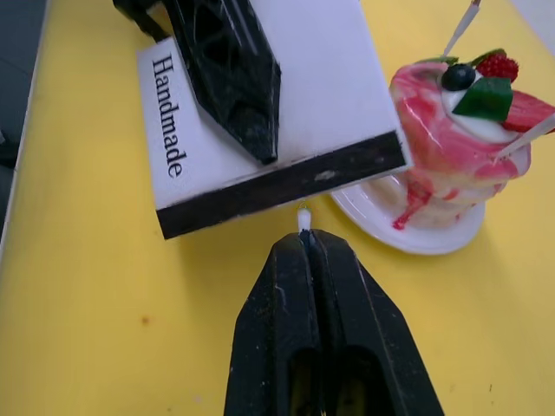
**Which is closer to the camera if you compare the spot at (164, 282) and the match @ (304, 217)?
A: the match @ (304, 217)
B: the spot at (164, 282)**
A

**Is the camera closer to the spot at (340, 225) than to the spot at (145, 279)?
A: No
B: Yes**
A

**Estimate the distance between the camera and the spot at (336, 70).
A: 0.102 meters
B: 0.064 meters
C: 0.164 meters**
A

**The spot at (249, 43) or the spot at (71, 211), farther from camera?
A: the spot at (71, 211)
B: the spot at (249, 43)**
A

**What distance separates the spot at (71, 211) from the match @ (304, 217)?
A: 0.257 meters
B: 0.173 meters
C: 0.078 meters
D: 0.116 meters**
D

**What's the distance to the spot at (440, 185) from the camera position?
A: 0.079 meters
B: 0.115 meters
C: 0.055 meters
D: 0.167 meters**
D

